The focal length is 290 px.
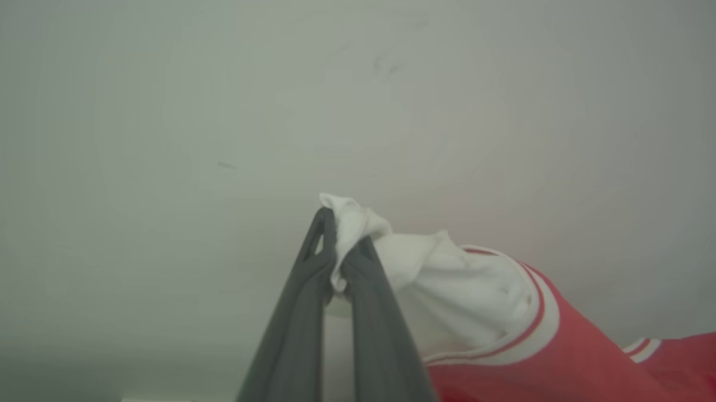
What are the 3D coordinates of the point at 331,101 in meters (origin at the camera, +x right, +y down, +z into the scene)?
(-0.020, -0.074, 0.215)

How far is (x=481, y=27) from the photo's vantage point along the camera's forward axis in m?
0.20

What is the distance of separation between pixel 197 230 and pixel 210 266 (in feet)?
0.13

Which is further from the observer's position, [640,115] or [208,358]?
[208,358]

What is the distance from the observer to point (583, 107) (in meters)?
0.23

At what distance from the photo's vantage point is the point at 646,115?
23.8 cm

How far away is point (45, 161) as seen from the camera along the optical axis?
0.718 ft

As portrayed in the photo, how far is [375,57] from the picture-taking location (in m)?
0.20

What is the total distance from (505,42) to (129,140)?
0.955 ft

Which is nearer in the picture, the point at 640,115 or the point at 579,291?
the point at 640,115

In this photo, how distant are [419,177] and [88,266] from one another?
0.32 metres

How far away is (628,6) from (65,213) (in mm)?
480

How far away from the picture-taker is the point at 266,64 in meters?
0.20

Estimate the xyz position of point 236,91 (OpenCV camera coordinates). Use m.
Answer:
(-0.089, -0.080, 0.207)

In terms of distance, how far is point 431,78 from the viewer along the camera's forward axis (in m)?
0.21

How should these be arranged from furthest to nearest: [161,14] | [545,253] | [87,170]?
1. [545,253]
2. [87,170]
3. [161,14]

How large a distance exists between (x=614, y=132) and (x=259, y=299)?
14.18 inches

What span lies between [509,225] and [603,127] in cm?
11.2

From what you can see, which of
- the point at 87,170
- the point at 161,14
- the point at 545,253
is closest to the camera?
the point at 161,14

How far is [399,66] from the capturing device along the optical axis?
207 mm

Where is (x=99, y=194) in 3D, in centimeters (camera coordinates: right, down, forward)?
(-22.0, -0.5, 23.5)

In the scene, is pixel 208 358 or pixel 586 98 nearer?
pixel 586 98

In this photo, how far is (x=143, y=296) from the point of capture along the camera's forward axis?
0.29m
